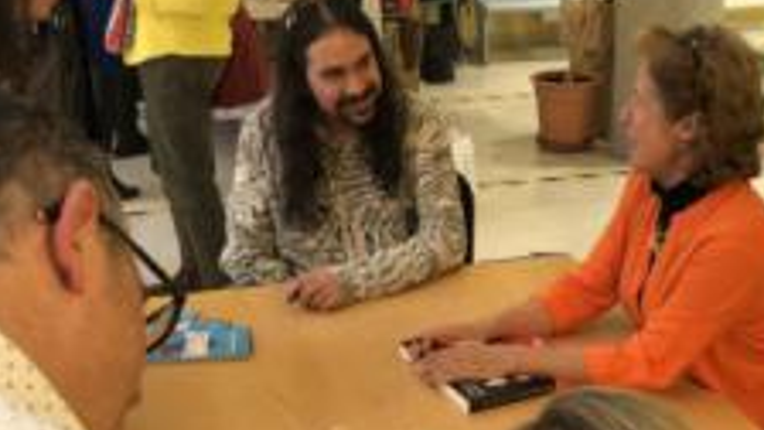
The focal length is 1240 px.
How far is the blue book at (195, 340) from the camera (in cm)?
202.4
